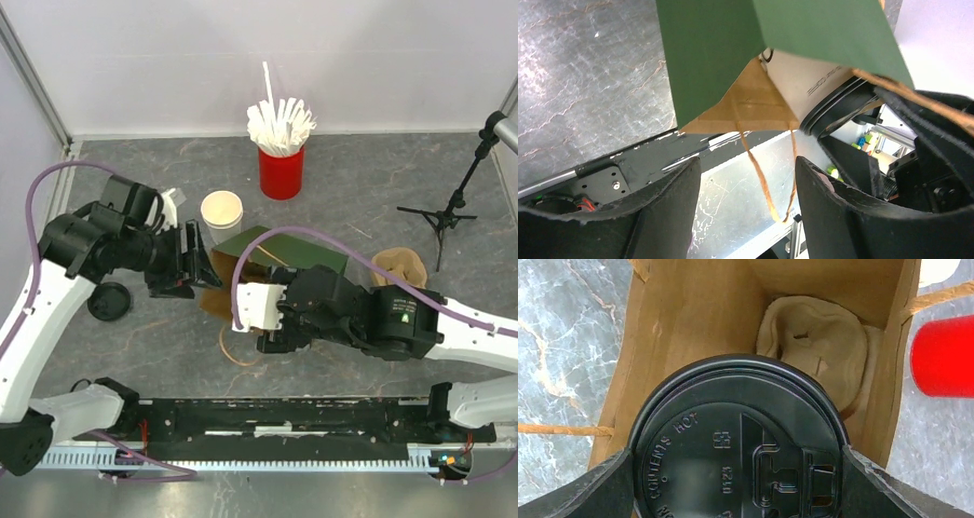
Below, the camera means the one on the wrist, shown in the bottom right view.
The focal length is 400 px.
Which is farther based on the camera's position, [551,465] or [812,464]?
[551,465]

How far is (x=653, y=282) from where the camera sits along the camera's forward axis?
20.1 cm

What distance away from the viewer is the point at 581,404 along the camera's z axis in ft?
1.136

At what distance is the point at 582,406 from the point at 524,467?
0.068 m

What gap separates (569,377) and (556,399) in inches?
0.88

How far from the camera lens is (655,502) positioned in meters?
0.144

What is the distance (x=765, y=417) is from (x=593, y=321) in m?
0.260

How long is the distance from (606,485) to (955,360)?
479 millimetres

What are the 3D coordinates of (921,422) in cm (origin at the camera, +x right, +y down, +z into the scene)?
(24.3, 4.7, 55.6)

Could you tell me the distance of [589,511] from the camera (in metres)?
0.098

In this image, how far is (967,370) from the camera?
1.556 ft

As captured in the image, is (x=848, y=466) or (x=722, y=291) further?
(x=722, y=291)

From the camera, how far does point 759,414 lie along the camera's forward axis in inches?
5.58

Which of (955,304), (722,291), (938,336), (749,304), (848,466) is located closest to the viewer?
(848,466)

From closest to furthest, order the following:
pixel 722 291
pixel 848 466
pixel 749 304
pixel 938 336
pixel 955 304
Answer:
pixel 848 466 → pixel 722 291 → pixel 749 304 → pixel 938 336 → pixel 955 304

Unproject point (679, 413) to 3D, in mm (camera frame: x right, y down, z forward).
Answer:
(-24, 9, 143)

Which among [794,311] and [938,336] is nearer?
[794,311]

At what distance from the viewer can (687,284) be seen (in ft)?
0.758

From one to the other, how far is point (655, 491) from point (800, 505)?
5.2 cm

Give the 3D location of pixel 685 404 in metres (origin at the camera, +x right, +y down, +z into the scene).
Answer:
(-0.022, 0.006, 0.143)

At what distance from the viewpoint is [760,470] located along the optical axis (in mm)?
142

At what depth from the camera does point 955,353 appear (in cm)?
48.6

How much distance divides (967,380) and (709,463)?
439 mm
